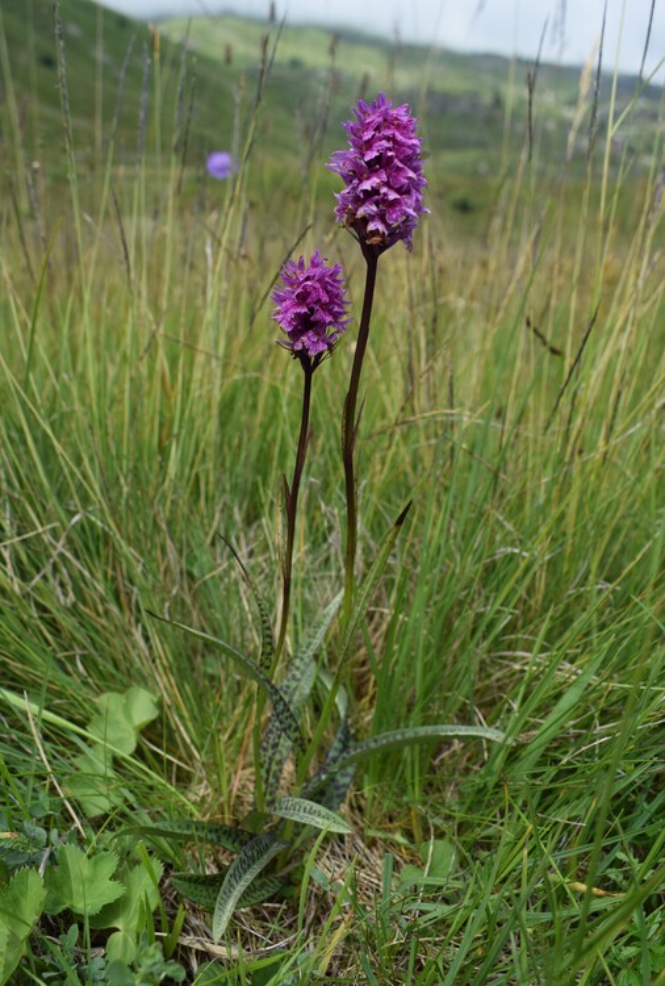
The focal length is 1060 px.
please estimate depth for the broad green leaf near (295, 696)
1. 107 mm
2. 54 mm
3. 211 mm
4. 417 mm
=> 4
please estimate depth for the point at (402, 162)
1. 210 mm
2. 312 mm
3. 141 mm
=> 2
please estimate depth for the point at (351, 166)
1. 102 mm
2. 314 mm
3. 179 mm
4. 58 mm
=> 2
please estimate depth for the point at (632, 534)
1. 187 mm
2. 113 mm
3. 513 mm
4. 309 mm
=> 3
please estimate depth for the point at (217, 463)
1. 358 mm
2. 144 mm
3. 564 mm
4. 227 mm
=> 3
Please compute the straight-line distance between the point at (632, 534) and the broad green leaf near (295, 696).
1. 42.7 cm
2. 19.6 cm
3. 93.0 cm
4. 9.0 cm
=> 2
